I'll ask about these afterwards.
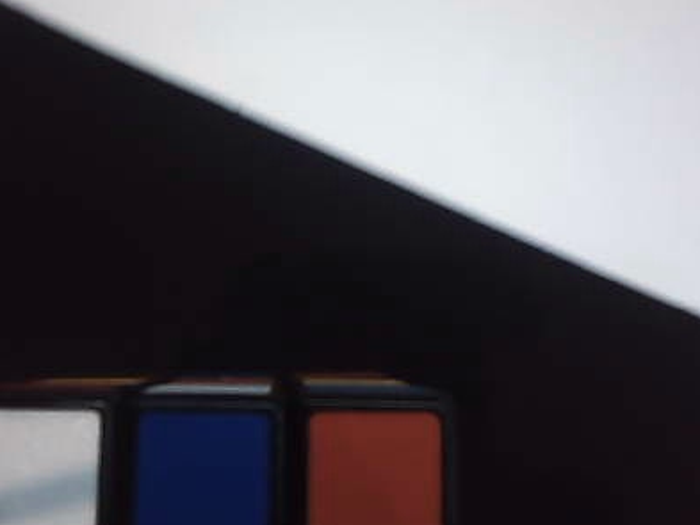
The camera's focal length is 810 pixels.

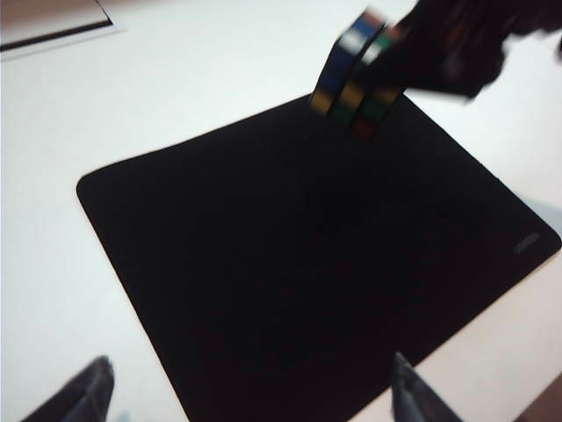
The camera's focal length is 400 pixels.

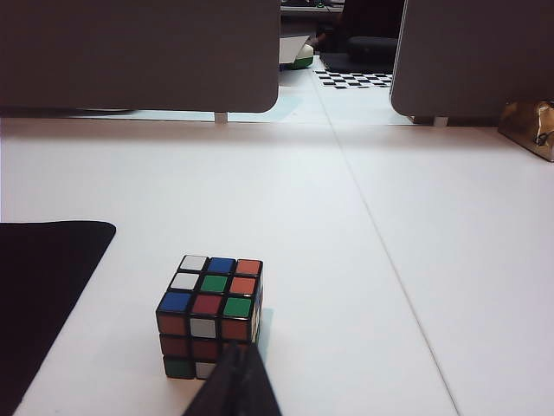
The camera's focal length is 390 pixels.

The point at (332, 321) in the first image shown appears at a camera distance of 0.229 meters.
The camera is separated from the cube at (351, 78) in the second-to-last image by 0.276 meters.
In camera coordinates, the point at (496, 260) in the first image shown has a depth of 0.235 meters.
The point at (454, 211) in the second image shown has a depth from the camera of 0.387 meters.
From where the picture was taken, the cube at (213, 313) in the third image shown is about 0.233 meters away.
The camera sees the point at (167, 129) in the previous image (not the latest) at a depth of 0.403 meters.
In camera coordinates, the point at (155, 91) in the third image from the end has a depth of 0.249 meters.
